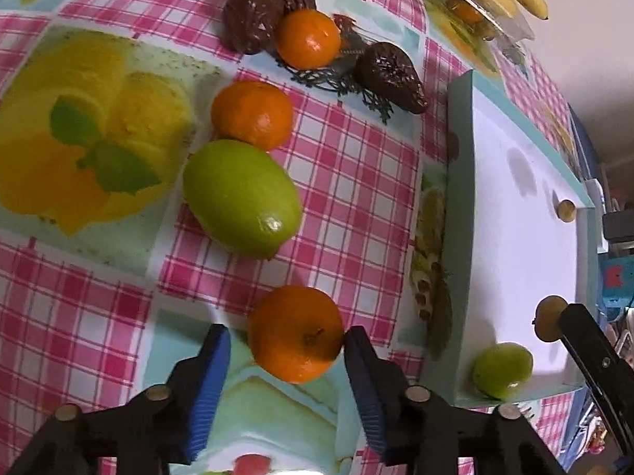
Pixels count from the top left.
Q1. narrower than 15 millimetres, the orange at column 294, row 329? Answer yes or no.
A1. no

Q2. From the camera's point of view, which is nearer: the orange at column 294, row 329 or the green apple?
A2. It's the orange.

